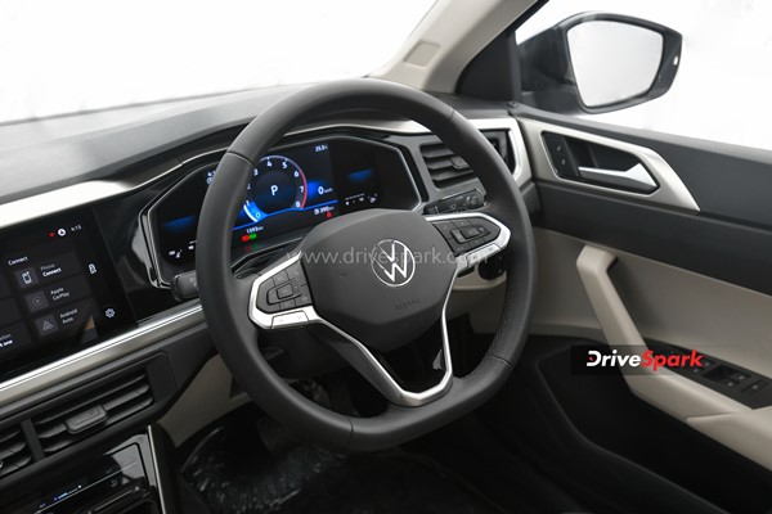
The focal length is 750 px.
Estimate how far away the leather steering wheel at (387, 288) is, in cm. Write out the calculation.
Edges: (366, 80), (366, 450)
Physical size ≈ 36.8 cm
Size in the image = 450 - 80 = 370 px
Depth = focal length · physical size / size in the image = 750 · 36.8 / 370 = 74.6 cm
